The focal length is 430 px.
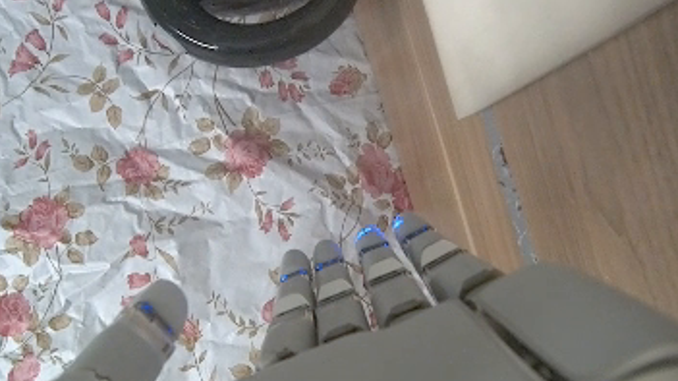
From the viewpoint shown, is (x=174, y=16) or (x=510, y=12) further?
(x=174, y=16)

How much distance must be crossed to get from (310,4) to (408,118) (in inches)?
6.04

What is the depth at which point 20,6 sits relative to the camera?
0.50 m

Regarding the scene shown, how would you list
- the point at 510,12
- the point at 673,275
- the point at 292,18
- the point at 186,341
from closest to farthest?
the point at 673,275 → the point at 510,12 → the point at 292,18 → the point at 186,341

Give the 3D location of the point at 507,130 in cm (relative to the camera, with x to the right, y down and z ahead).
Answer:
(9.8, -3.1, 25.9)

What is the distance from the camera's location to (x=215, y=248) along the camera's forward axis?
48.9 cm

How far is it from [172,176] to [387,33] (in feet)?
0.90

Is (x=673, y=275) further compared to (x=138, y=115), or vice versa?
(x=138, y=115)

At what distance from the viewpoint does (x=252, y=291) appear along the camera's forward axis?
1.592 ft

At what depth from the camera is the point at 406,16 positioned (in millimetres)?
372

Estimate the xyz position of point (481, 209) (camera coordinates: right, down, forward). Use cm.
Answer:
(10.7, 1.4, 32.9)

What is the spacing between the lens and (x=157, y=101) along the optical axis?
50.4cm

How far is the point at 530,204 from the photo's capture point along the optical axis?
25.8 cm

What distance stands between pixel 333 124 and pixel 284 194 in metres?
0.10

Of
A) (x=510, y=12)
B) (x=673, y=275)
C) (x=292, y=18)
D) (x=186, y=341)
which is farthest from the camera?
(x=186, y=341)

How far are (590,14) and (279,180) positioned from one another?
0.38 meters

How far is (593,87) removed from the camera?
0.18m

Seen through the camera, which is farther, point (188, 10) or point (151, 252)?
point (151, 252)

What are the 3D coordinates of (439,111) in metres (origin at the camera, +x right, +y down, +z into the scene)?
(0.080, -0.058, 0.358)

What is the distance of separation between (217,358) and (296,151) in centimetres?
23.6

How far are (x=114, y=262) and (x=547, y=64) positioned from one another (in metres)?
0.46

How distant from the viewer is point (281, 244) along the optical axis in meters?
0.49

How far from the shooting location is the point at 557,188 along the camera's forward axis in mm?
227
